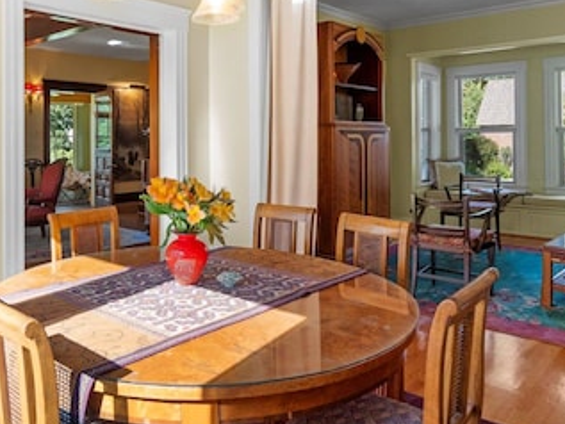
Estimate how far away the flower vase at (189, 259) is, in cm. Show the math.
Edge pixels: (186, 233), (186, 285)
True span ≈ 18.2 cm
Span in the image = 285 − 233 = 52 px
Focal length ≈ 520 px
Distance from the camera = focal length × true span / span in the image = 520 × 18.2 / 52 = 182.0 cm
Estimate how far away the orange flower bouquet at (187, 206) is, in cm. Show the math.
Edge pixels: (141, 200), (234, 200)
True span ≈ 33.0 cm
Span in the image = 234 − 141 = 93 px
Distance from the camera = focal length × true span / span in the image = 520 × 33.0 / 93 = 184.5 cm
